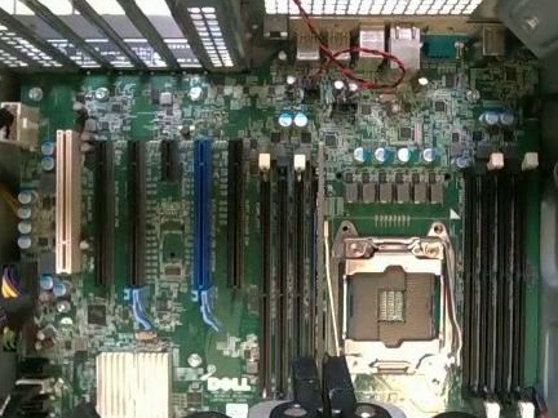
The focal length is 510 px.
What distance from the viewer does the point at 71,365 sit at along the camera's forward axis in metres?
0.311

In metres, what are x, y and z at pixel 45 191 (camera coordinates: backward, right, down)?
(-0.313, -0.144, -0.011)

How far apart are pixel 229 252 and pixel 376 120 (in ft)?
0.395

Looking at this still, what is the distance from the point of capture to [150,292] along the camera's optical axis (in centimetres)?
31.2

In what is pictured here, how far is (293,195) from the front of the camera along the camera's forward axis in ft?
1.017

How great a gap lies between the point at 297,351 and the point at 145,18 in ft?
0.663

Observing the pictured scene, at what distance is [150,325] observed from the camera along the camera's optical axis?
297 mm

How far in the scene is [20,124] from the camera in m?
0.293

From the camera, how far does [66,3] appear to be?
22.4 cm

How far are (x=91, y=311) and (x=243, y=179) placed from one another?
0.125m

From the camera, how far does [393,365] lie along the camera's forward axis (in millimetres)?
304

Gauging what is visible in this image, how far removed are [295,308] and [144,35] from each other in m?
0.174

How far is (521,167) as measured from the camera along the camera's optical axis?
29.7 centimetres

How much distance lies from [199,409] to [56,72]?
0.227m

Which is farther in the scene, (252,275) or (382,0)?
(252,275)

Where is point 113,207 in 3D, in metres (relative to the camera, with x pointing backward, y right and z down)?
(-0.311, -0.102, -0.001)

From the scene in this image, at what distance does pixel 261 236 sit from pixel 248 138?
0.061 meters

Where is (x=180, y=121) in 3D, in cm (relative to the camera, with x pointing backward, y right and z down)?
(-31.5, -6.1, -5.3)

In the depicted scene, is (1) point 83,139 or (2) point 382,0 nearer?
(2) point 382,0

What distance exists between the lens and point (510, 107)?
312mm
